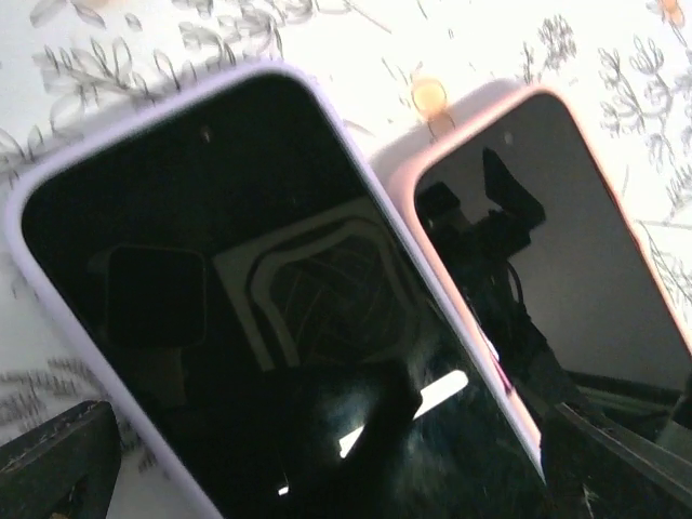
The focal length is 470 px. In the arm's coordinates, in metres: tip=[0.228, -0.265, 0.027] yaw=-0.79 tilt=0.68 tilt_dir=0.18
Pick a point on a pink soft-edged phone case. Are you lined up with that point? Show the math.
Pink soft-edged phone case: pixel (404, 181)
Spot straight below the gripper: (309, 415)
Offset right in the image ≈ 0.029 m
Offset up in the image ≈ 0.057 m
Image right, in the arm's axes = (cos(yaw), sin(yaw)) = (cos(-0.79), sin(-0.79)) = (0.704, -0.710)
Image up, in the arm's axes = (-sin(yaw), cos(yaw)) = (0.710, 0.704)
Move = offset right · image right + offset up · image up = 0.029 · (0.704, -0.710) + 0.057 · (0.710, 0.704) = (0.061, 0.020) m
Target = tip + move = (0.228, -0.265) + (0.061, 0.020) = (0.289, -0.245) m
Length of the move = √(0.061² + 0.020²) = 0.064 m
Lined up (within 0.02 m)? 0.064 ≥ 0.02, so no
